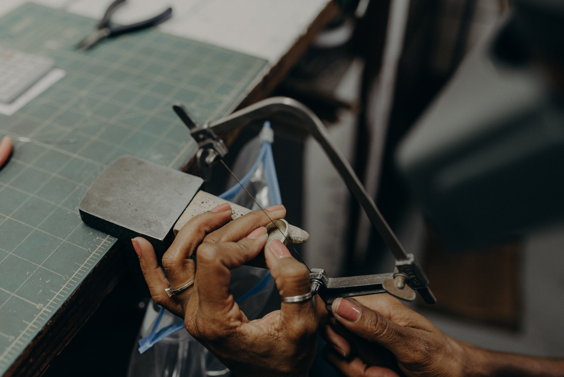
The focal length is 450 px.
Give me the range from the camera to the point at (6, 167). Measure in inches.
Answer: roughly 14.4 inches
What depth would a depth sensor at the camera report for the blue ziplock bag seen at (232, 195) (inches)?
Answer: roughly 14.2 inches
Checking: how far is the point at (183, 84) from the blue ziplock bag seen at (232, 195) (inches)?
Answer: roughly 6.4 inches
